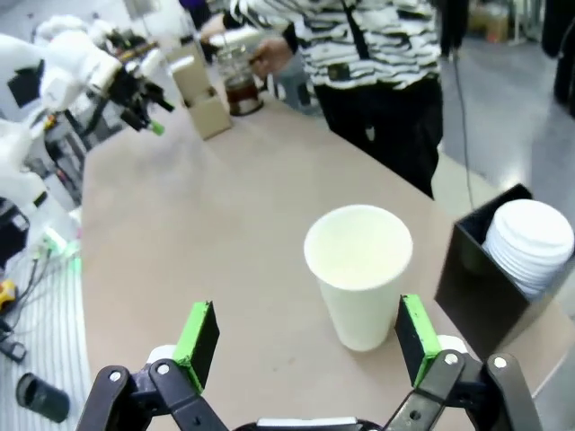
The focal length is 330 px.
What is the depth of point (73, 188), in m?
2.157
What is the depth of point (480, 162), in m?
1.828
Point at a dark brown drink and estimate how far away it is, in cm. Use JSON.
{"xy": [241, 98], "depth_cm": 82.1}
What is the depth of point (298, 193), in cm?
57.8
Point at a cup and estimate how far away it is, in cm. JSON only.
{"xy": [359, 270], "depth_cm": 30.3}
